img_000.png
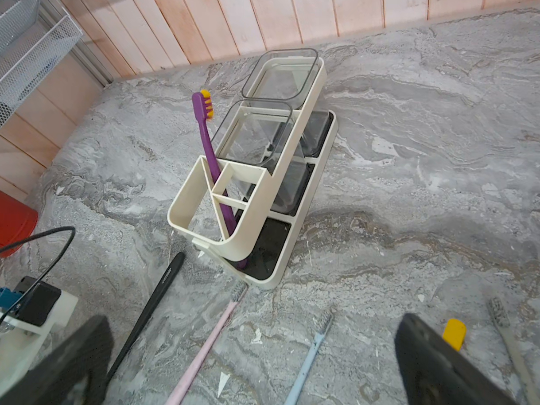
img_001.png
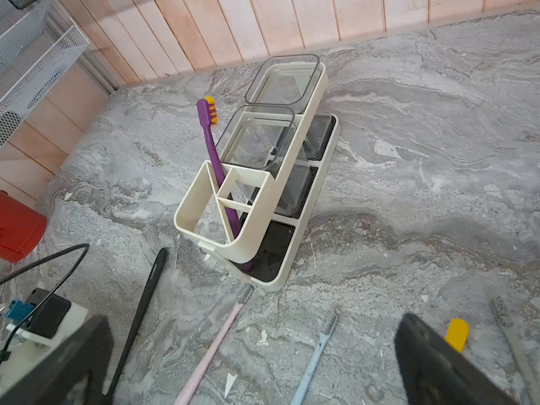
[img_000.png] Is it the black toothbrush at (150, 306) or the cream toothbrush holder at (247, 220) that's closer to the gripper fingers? cream toothbrush holder
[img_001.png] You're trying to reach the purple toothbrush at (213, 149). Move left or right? left
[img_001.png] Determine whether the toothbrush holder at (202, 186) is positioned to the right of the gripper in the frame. nope
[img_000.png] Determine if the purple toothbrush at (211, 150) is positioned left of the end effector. yep
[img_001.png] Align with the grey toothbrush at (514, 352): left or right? right
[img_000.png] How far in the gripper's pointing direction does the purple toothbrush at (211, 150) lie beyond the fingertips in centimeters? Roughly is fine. 20
